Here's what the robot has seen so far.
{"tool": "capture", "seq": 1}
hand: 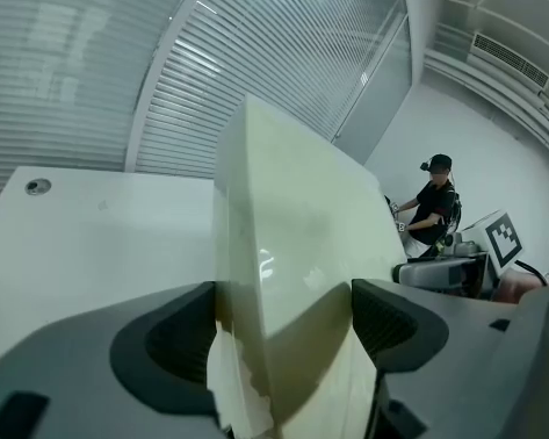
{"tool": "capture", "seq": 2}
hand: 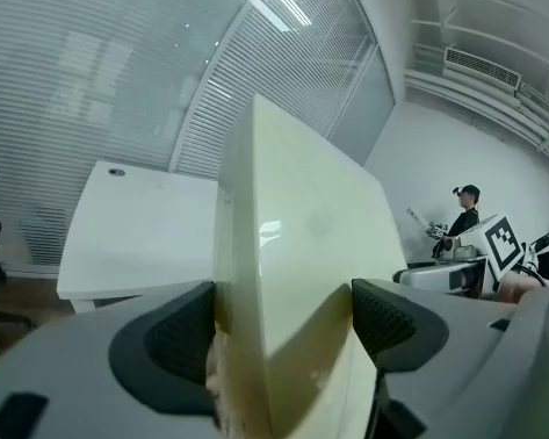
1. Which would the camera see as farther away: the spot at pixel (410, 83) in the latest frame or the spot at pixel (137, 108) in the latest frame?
the spot at pixel (410, 83) in the latest frame
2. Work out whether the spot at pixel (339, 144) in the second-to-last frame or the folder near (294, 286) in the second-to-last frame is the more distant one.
the spot at pixel (339, 144) in the second-to-last frame
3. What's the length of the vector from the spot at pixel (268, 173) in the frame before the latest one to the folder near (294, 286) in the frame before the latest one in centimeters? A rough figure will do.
6 cm
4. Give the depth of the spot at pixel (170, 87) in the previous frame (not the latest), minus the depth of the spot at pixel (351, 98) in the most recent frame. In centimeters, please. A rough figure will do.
-80 cm
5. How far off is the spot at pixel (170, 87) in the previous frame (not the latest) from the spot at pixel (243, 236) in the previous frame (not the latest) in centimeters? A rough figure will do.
55 cm
